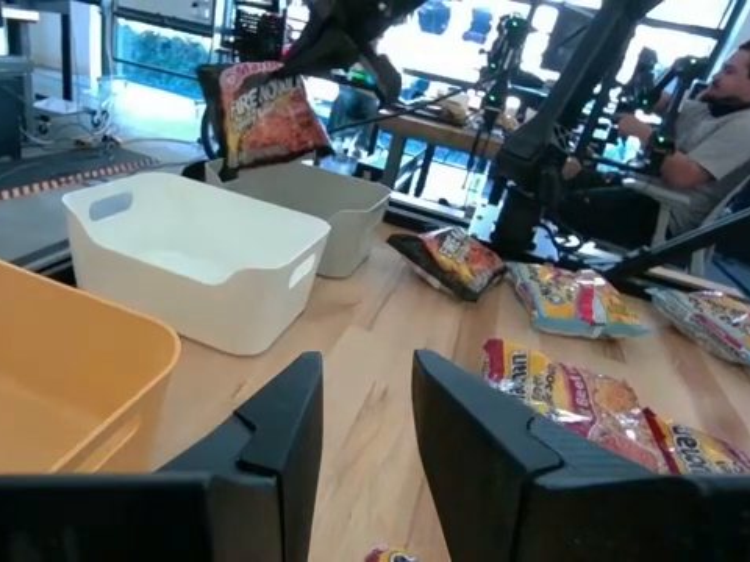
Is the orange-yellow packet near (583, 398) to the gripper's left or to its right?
right
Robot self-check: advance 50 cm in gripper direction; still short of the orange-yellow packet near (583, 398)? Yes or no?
No
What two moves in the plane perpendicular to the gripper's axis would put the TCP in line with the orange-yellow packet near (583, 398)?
Right: 18.1 cm, down: 14.6 cm
